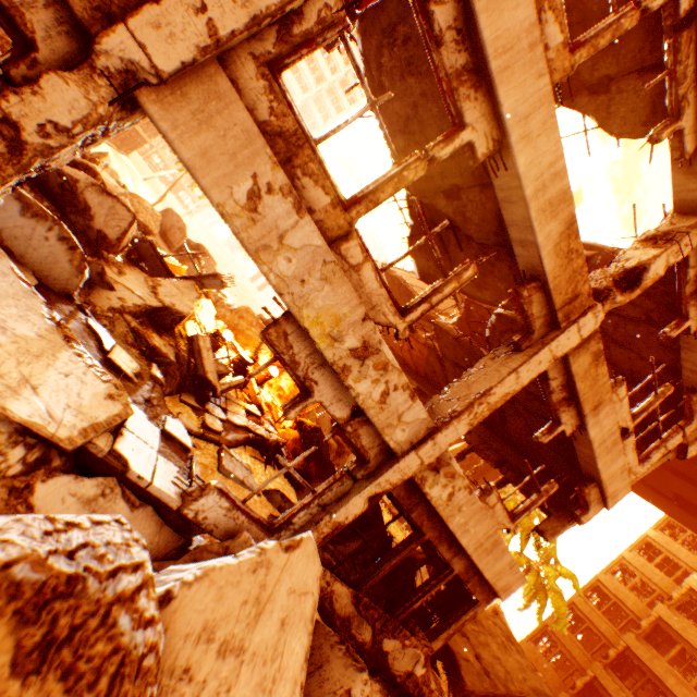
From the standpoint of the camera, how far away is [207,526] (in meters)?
4.24

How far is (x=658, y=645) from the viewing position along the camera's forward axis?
85.7 feet

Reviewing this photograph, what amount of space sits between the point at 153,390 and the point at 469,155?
212 inches

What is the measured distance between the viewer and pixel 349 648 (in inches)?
144

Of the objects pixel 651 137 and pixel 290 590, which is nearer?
pixel 290 590

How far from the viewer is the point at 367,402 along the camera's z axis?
4324 millimetres

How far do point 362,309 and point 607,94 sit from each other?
5.76 meters

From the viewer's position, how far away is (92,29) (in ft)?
7.94

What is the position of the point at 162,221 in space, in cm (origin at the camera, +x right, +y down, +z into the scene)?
(-844, -577, 1584)

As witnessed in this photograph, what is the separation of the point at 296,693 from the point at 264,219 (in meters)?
4.13

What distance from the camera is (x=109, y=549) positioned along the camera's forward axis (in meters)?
2.09

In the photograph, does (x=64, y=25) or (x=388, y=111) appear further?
(x=388, y=111)

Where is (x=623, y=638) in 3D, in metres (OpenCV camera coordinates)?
(18.80, 19.84, 23.83)

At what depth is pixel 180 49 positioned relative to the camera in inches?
101

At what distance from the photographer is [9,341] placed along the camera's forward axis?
3158mm

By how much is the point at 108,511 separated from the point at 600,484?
840cm

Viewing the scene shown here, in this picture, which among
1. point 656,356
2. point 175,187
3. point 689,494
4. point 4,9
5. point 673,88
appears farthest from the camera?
point 175,187

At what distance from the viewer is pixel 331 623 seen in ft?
16.5

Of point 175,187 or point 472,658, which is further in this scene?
point 175,187

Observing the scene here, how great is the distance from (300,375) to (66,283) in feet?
12.3

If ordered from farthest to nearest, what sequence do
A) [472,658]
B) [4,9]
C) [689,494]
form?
1. [689,494]
2. [472,658]
3. [4,9]

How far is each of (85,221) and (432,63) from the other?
6.59 metres

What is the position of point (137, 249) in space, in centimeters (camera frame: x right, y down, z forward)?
(-505, -236, 834)
